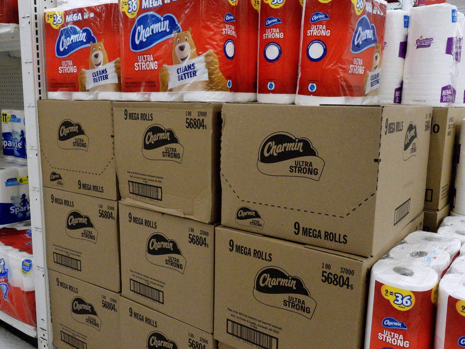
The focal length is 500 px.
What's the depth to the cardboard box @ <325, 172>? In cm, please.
About 99.5 centimetres.
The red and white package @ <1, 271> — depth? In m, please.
Estimated at 1.795 metres.
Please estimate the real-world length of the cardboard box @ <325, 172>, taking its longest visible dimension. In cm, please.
It measures roughly 42.1 centimetres.
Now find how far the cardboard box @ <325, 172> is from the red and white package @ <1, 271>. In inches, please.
Best guess: 52.9 inches.
